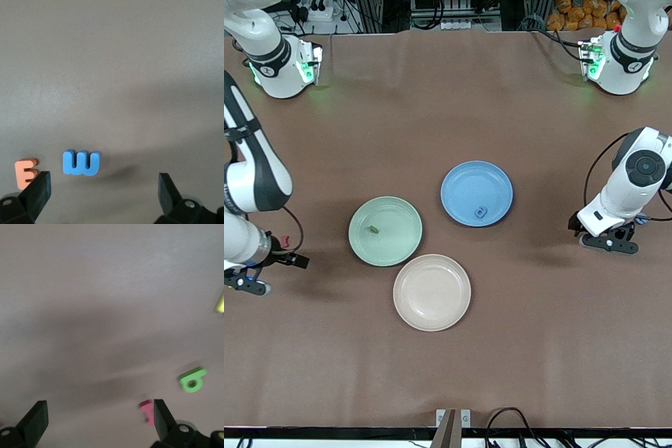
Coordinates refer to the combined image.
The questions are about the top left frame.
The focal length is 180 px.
**Question:** To point the jaws dead-on at the blue letter at [80, 162], how much should they move horizontally and vertically in the gripper's frame?
**Answer:** left: 1.0 inches / up: 0.4 inches

**Question:** Would the hand remain short of the blue letter at [80, 162] following a 2 inches forward move along its axis? Yes or no?
**Answer:** no

**Question:** fingertips—the orange letter at [26, 173] distance?
**Answer:** around 3.5 inches

